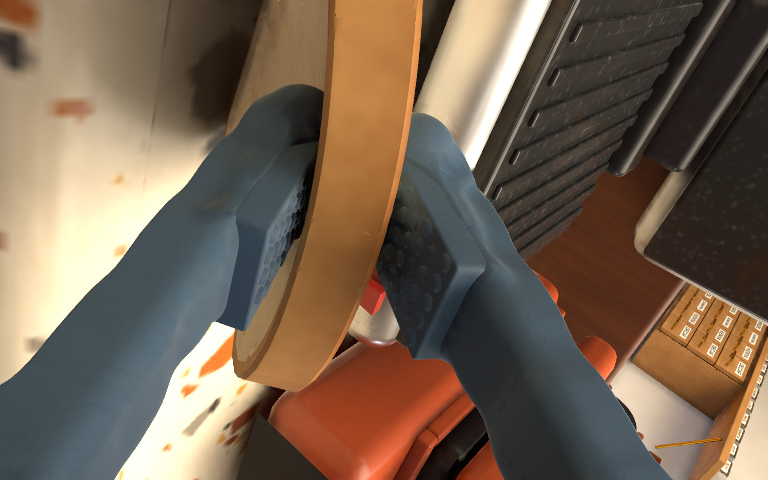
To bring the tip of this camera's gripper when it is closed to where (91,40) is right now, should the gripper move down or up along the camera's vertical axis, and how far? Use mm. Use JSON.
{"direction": "up", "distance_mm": 32}

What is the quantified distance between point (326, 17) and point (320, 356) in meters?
0.060

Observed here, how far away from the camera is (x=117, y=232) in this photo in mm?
206

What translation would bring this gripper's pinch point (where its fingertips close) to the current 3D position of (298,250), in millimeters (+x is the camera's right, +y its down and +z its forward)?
(-7, 17, -23)

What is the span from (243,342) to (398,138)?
6.7 cm

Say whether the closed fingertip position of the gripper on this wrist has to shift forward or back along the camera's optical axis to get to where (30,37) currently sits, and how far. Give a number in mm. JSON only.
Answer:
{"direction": "forward", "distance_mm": 19}

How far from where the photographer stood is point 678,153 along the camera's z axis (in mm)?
459

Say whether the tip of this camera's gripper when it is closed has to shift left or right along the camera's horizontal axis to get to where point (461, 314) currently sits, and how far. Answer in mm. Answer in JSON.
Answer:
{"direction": "right", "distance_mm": 20}

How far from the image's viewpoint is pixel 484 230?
112 millimetres

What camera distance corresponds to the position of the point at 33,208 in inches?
7.12

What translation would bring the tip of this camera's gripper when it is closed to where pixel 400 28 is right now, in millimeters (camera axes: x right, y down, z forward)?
(10, -14, -41)

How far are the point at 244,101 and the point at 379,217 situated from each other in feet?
0.333

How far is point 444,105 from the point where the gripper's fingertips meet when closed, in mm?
140

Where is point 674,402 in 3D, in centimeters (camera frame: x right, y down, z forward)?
(118.0, 66.0, 276.5)

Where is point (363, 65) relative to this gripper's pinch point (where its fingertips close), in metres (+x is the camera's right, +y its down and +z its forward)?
(0.005, -0.009, -0.039)

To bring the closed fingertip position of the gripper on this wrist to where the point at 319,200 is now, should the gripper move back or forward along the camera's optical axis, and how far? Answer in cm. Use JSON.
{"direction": "back", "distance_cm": 2.9}

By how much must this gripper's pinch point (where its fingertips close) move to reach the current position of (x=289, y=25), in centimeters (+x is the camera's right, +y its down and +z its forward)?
(-1.4, -3.4, 2.1)

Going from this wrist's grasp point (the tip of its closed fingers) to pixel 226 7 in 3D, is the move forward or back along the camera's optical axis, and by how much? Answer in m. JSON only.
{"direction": "forward", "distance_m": 0.053}

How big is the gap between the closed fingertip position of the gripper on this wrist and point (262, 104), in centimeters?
2.3

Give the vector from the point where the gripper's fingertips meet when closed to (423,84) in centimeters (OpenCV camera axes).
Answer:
(2.4, -4.8, 14.2)
